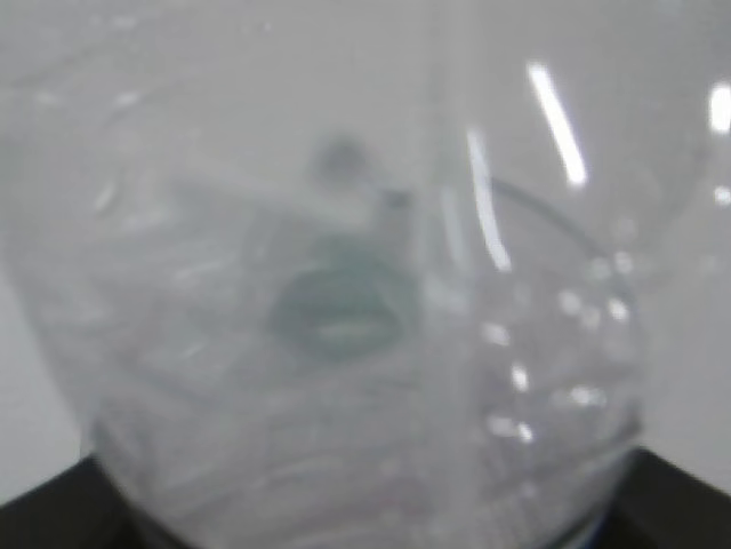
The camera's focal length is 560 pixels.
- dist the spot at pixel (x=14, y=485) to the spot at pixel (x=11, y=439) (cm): 2.7
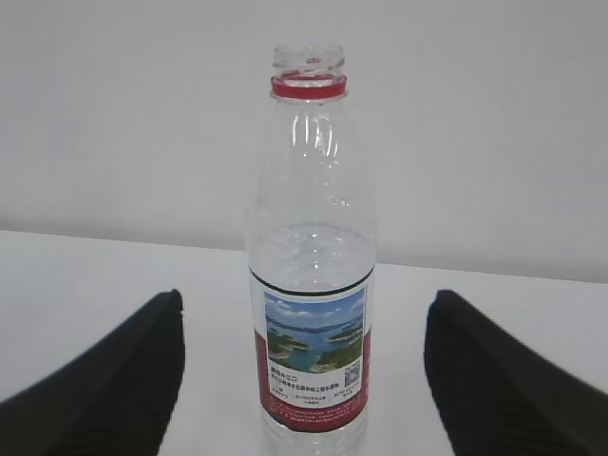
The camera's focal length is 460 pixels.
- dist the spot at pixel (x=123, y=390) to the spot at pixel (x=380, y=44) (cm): 35.3
